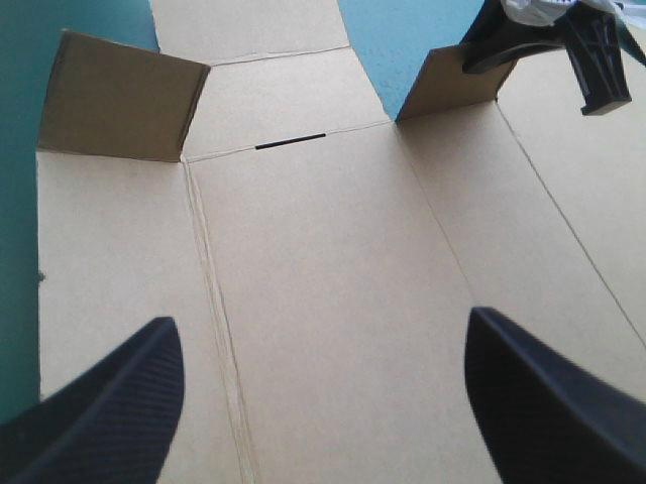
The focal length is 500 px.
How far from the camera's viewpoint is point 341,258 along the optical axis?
0.355 metres

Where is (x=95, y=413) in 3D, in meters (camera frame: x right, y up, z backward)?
(-0.035, -0.031, -0.078)

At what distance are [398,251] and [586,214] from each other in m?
0.157

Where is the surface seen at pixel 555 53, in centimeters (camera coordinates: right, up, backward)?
(23.2, 16.0, -49.4)

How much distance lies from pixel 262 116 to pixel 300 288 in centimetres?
16.1

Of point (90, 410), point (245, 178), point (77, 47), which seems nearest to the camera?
point (90, 410)

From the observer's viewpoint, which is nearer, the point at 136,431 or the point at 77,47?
the point at 136,431

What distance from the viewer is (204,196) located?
37.5 cm

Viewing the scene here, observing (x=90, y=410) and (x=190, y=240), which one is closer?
(x=90, y=410)

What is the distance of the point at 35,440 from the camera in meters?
0.070

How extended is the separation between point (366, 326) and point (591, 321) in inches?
6.12

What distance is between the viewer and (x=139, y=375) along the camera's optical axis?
94mm

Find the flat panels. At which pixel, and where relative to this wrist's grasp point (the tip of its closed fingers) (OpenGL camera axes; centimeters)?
(324, 261), offset (0.2, 0.0, -23.3)

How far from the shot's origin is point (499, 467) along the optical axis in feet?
0.339

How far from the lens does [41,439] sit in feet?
0.232

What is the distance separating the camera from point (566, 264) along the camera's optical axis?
1.205 feet

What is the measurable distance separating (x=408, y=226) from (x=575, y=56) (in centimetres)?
15.3

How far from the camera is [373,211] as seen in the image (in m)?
0.379
